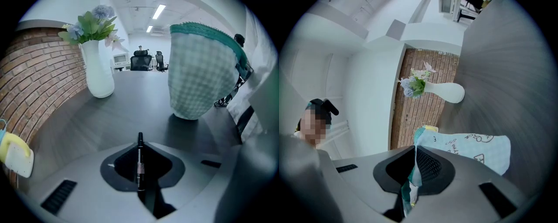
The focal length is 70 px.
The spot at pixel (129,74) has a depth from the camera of 477 millimetres.
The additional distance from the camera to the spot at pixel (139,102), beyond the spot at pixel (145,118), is 44 millimetres.
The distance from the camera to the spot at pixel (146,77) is 386 millimetres.
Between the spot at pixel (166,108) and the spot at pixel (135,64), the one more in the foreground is the spot at pixel (166,108).
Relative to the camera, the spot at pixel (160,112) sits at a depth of 168 millimetres.
